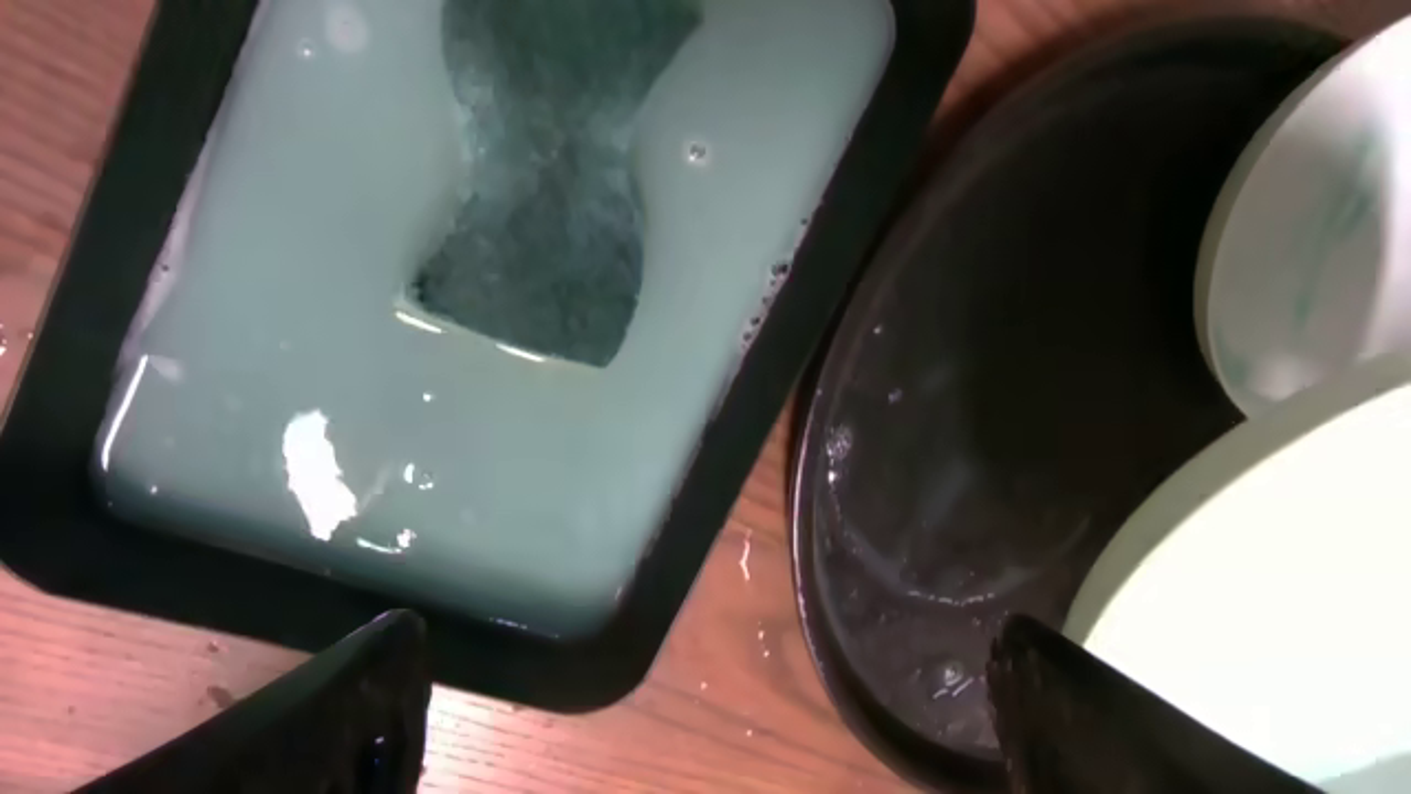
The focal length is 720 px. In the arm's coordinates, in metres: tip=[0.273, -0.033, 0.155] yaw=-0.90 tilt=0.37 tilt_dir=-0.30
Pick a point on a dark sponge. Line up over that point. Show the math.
Dark sponge: at (541, 199)
Spot straight below the gripper: (564, 383)
Error right in the picture ≈ -0.006 m
Error up in the picture ≈ 0.061 m
Picture right, in the arm's axes = (cos(yaw), sin(yaw)) = (cos(-0.90), sin(-0.90)) = (0.622, -0.783)
Picture up, in the arm's axes = (-sin(yaw), cos(yaw)) = (0.783, 0.622)
Move = error right × picture right + error up × picture up = -0.006 × (0.622, -0.783) + 0.061 × (0.783, 0.622) = (0.044, 0.043) m
Goal = tip + move = (0.273, -0.033) + (0.044, 0.043) = (0.317, 0.010) m
Distance to move = √(0.044² + 0.043²) = 0.062 m
Lined up before moving (within 0.02 m)? 0.062 ≥ 0.02, so no
